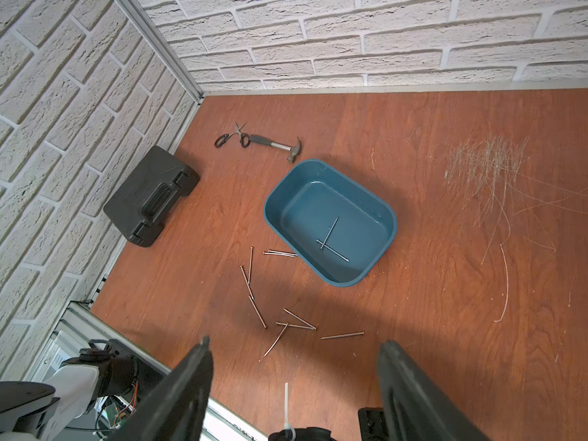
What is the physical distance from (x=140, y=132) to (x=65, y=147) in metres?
0.203

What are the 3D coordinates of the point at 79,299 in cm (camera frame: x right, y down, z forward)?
(-62.3, 21.4, 73.1)

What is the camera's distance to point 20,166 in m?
0.566

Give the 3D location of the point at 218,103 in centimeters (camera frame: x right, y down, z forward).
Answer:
(-24.2, -35.4, 79.8)

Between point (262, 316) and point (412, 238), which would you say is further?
point (262, 316)

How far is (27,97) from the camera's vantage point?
552mm

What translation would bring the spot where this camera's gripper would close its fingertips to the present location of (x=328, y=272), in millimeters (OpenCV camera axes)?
(64, 42, 377)

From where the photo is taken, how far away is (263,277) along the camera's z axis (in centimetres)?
51.8

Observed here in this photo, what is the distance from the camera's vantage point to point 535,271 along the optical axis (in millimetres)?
374

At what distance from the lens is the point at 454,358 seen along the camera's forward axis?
367 mm

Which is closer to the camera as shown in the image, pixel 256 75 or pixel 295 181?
pixel 295 181

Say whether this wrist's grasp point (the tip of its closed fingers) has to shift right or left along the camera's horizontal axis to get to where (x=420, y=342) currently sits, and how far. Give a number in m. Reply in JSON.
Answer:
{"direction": "right", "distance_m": 0.197}

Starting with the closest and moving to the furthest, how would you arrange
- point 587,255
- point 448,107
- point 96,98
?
point 587,255 → point 448,107 → point 96,98

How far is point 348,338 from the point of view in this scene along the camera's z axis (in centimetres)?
42.4

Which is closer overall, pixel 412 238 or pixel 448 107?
pixel 412 238

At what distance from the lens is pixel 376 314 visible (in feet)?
1.390

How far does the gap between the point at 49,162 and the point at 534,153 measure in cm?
104.4

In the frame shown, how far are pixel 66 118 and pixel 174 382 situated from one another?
2.677ft

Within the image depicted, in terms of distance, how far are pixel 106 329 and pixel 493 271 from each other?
0.823 metres

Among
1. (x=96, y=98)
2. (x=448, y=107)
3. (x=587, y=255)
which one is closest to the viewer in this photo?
(x=587, y=255)

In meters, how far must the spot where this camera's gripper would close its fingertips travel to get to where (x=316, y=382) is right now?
0.381

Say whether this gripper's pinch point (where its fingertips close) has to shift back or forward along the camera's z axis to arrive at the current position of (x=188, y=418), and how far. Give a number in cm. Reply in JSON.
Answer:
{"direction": "back", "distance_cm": 2.6}

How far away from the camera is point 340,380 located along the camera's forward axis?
15.98 inches

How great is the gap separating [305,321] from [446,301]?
239 mm

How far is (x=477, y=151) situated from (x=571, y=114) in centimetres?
16.5

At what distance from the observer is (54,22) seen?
0.564m

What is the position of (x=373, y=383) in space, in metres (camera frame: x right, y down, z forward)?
(0.125, 0.238, 0.390)
